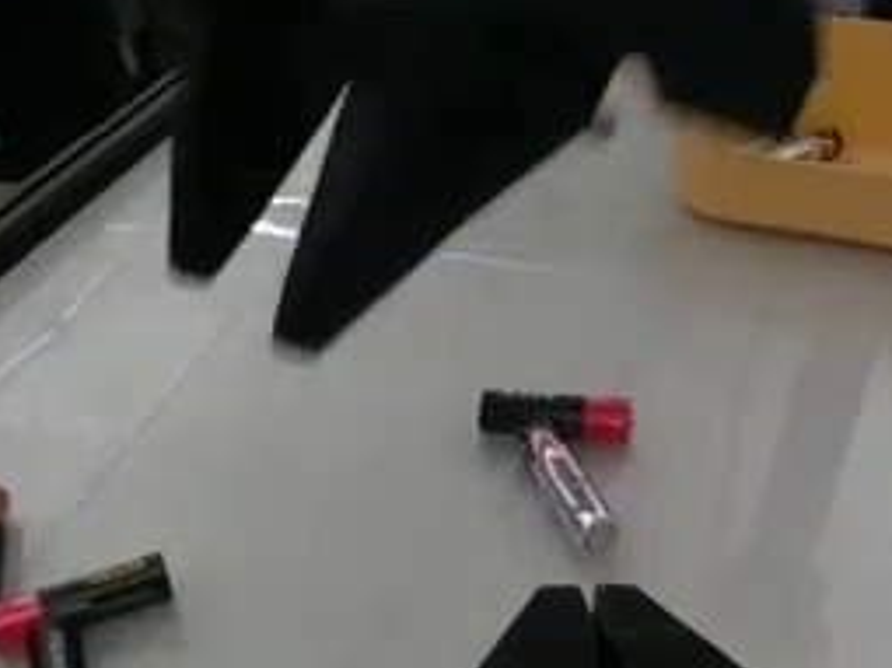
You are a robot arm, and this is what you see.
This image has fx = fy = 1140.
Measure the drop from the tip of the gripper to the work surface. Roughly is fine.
About 14 cm.
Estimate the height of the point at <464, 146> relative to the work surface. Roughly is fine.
About 13 cm.
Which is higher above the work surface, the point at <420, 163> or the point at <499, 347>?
The point at <420, 163>.
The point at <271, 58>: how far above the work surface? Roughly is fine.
About 14 cm.
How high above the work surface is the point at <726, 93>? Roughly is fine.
About 15 cm.
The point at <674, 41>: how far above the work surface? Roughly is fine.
About 17 cm.
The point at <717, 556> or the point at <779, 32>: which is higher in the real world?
The point at <779, 32>.
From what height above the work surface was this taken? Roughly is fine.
About 23 cm.
